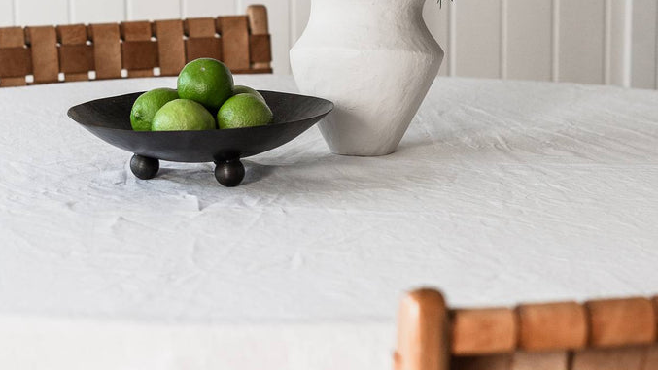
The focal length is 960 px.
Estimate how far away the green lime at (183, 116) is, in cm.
106.8
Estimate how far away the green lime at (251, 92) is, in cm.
115.8
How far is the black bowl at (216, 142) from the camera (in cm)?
105.8
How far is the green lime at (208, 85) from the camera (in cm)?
111.6
